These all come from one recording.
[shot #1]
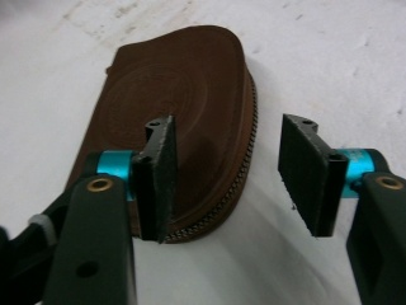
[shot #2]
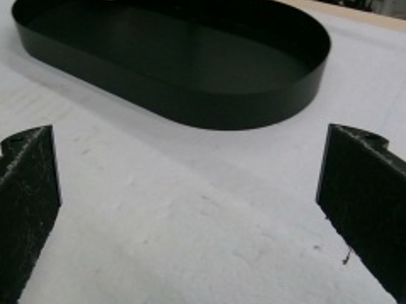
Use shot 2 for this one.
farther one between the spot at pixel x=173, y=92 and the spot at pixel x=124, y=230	the spot at pixel x=173, y=92
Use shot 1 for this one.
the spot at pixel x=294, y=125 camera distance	90 millimetres
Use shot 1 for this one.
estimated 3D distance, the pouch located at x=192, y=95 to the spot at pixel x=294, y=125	50 millimetres
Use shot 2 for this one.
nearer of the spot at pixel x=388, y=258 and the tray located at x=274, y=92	the spot at pixel x=388, y=258
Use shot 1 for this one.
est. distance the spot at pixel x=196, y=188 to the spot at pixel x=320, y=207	46 millimetres
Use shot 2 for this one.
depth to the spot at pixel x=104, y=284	168 millimetres
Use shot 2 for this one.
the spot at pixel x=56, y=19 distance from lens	376 millimetres
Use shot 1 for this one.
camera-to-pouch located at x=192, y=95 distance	122 millimetres
